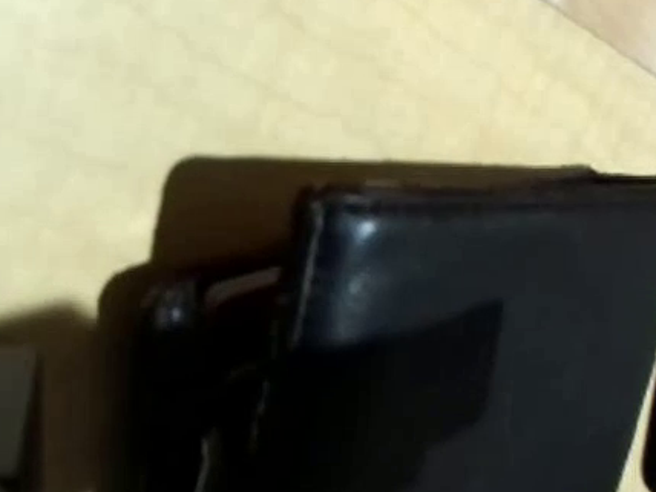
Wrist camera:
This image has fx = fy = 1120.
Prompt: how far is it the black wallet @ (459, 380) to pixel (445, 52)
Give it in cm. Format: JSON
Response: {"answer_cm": 5.7}

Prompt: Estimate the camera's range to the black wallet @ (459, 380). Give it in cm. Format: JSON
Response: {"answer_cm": 19.0}

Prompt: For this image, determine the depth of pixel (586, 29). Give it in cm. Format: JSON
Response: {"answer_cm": 22.8}

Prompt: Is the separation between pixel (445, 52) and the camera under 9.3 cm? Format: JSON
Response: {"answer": false}

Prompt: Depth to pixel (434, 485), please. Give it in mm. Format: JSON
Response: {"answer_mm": 194}

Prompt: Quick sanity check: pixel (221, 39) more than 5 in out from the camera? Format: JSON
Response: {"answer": true}

